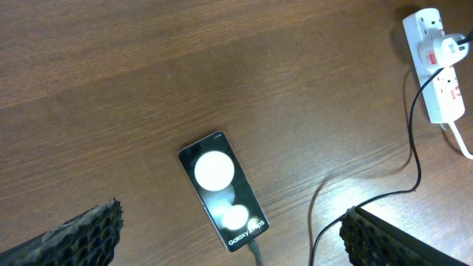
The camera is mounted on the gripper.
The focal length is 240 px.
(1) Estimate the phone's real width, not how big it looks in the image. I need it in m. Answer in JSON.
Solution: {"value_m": 0.070}
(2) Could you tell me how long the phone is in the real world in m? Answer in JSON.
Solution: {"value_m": 0.163}
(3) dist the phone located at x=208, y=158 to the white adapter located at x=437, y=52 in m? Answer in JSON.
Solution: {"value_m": 0.408}
